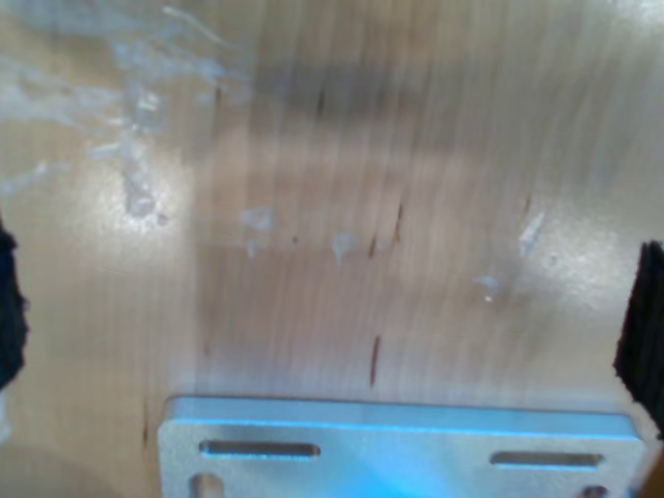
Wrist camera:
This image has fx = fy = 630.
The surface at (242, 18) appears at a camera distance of 4.4 inches.
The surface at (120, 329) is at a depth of 5.6 inches.
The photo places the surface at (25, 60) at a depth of 4.5 inches.
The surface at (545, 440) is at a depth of 6.1 inches.
